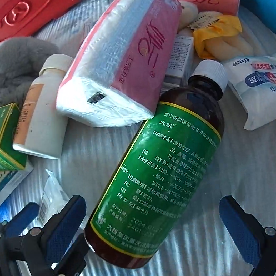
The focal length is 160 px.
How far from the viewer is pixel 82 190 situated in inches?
5.29

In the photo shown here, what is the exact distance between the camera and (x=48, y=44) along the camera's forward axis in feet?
0.54

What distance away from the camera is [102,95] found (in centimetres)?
7.9

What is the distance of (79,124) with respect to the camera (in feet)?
0.50

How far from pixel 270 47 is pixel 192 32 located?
0.336ft

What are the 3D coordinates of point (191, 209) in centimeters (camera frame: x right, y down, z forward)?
(3.9, 5.3, 10.7)

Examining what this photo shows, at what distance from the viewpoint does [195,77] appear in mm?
99

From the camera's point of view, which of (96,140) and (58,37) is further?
(58,37)

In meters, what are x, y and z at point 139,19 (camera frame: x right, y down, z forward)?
(-0.001, -0.074, 0.081)

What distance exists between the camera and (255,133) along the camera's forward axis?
0.351ft

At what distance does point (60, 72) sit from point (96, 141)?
7.7 centimetres

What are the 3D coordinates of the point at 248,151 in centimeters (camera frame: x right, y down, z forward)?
(8.6, 1.0, 10.5)

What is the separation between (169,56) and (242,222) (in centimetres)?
11.4

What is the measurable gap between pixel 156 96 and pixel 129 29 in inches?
1.70

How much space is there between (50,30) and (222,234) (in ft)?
1.41

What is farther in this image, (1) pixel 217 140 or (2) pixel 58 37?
(2) pixel 58 37

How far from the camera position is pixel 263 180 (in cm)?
9.6

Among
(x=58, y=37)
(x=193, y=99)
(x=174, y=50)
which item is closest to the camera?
(x=193, y=99)

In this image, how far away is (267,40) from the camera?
0.12 metres

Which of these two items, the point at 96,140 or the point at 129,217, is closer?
the point at 129,217

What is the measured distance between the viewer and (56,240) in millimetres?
63

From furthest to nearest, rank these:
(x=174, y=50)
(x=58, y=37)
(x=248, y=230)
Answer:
(x=58, y=37) → (x=174, y=50) → (x=248, y=230)

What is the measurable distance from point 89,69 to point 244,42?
152mm
